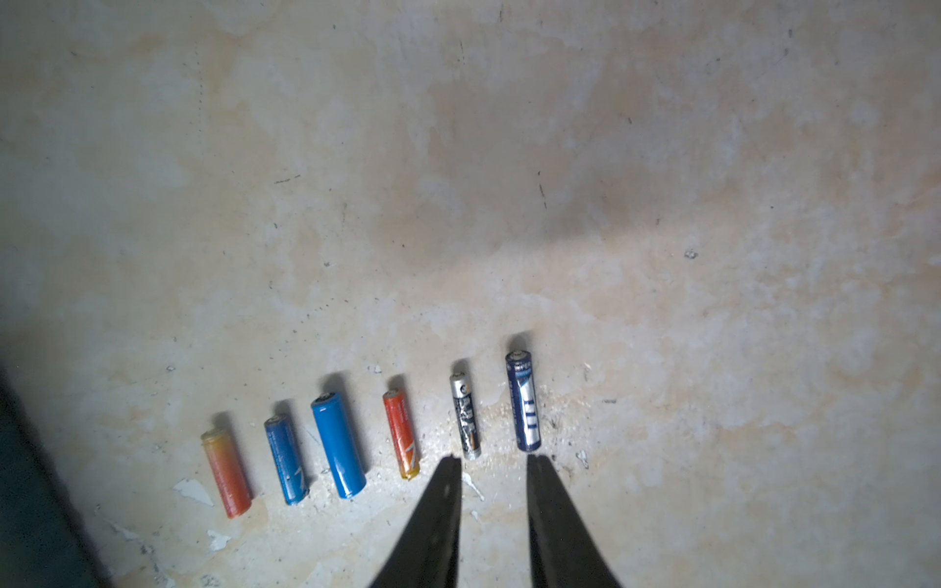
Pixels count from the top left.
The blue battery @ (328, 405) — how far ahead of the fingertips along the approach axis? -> 5.7cm
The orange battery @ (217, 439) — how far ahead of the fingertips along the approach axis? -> 5.0cm
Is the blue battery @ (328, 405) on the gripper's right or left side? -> Left
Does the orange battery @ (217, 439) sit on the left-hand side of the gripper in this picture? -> Yep
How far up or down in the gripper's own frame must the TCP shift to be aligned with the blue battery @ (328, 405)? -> 3.1cm down
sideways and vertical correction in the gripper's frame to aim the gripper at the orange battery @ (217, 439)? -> 13.0cm left / 4.7cm down
